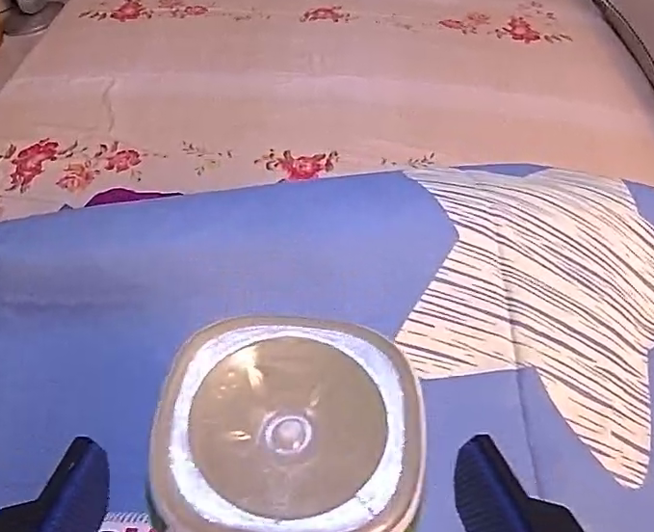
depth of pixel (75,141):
1.20 m
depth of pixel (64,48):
1.49 m
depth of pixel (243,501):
0.09 m
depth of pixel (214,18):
1.58 m
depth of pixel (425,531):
0.23 m
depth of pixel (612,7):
1.61 m
